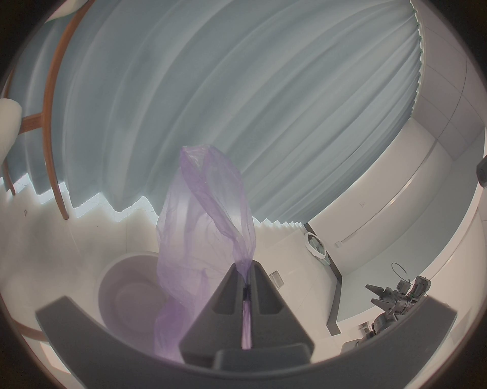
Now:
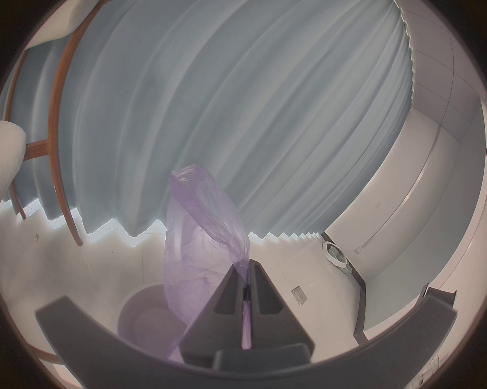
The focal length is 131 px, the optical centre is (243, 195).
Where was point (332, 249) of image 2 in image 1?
[313, 240]
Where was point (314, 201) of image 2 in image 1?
[299, 191]
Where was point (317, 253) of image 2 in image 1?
[298, 242]
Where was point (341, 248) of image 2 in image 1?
[321, 240]
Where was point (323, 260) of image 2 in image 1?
[304, 250]
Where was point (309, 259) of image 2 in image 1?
[289, 247]
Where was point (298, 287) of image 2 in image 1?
[276, 272]
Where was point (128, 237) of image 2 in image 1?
[114, 212]
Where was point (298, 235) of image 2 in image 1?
[281, 223]
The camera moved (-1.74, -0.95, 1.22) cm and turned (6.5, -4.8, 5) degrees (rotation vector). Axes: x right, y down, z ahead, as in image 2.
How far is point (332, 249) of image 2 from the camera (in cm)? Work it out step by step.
Match in image 1: (313, 240)
Lens distortion: too large to triangulate
Estimated depth ≈ 143.8 cm
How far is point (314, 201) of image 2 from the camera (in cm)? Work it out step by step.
Match in image 1: (299, 191)
Lens distortion: too large to triangulate
Estimated depth ≈ 90.0 cm
